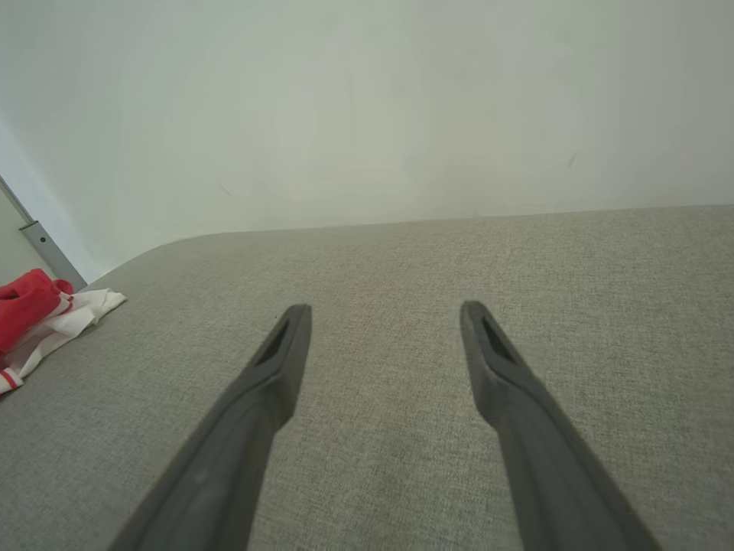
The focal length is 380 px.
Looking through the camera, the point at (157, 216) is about 77.9 cm away.
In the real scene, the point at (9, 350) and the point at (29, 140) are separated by 76.9 cm, point to point.
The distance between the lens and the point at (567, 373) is 15.9 cm.
